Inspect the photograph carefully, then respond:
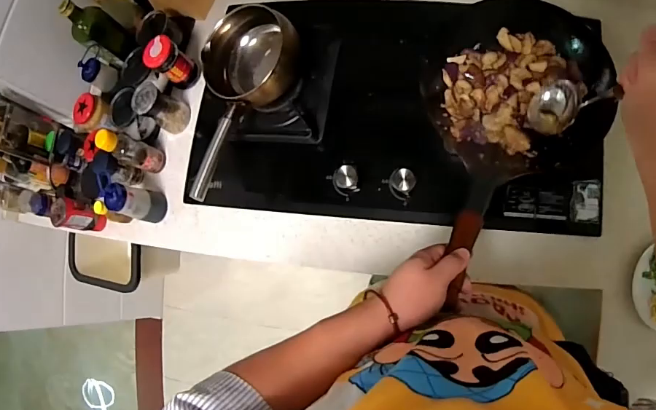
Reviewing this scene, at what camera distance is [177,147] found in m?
0.918

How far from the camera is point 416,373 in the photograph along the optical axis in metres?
0.305

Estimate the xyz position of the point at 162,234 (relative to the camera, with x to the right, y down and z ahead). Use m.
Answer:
(-0.355, 0.059, 0.908)

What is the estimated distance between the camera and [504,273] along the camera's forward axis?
2.285 ft

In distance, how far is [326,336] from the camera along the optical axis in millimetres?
448

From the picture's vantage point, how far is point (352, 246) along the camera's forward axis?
76.6 centimetres

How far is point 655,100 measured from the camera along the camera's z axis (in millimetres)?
292

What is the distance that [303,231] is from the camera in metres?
0.798

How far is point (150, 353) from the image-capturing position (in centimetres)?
193.6

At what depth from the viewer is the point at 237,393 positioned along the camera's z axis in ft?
1.346
